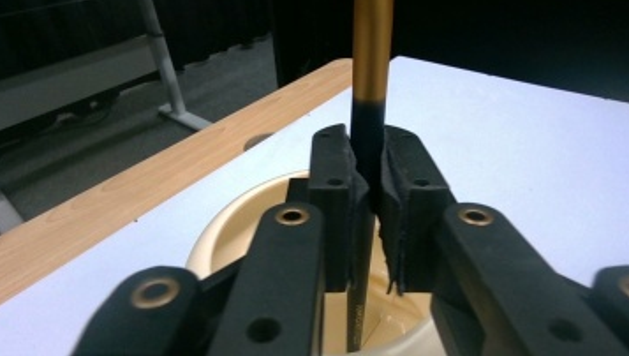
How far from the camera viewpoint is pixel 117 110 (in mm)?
1959

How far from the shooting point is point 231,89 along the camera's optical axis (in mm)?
2066

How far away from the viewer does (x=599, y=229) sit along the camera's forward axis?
253 mm

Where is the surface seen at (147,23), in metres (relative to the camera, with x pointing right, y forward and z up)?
(-0.665, 1.554, 0.616)

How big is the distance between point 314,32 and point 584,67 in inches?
34.65

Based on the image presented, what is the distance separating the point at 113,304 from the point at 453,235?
0.058m

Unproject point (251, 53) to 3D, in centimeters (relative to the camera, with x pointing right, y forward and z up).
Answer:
(-40.4, 248.6, 80.2)

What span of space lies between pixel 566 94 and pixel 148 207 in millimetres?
447

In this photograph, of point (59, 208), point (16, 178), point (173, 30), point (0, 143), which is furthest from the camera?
point (173, 30)

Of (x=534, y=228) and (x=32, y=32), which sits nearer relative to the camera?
(x=534, y=228)

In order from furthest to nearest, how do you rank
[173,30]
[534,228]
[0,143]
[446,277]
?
[173,30], [0,143], [534,228], [446,277]

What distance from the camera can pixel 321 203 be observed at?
82 mm

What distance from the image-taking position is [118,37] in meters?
1.563

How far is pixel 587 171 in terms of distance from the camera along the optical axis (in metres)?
0.304

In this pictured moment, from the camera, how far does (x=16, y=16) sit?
4.265 ft

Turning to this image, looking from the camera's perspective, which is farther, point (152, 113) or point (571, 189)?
point (152, 113)

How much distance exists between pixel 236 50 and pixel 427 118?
239.2 centimetres

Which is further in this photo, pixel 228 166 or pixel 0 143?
pixel 0 143

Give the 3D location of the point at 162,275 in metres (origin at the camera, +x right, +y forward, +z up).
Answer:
(-0.025, 0.065, -0.016)

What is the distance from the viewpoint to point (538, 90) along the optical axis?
0.422m

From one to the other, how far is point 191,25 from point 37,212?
1303mm

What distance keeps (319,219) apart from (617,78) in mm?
852

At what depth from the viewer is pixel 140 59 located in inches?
64.66
